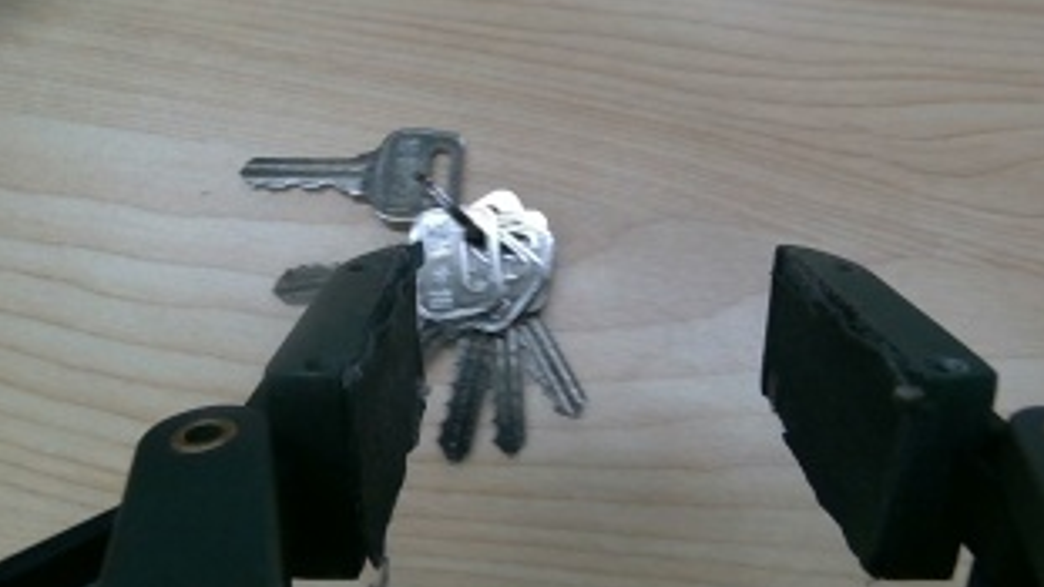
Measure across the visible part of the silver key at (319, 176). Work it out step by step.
True size ≈ 5.1 cm
Edge pixels: (243, 176), (461, 176)
Size in pixels = 461 − 243 = 218 px
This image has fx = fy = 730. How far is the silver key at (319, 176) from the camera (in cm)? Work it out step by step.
Depth = focal length × true size / size in pixels = 730 × 5.1 / 218 = 17.1 cm
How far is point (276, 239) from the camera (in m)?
0.164
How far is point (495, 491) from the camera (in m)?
0.147
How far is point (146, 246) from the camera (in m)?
0.165
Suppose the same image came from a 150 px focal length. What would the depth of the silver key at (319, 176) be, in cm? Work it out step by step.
Depth = focal length × true size / size in pixels = 150 × 5.1 / 218 = 3.5 cm
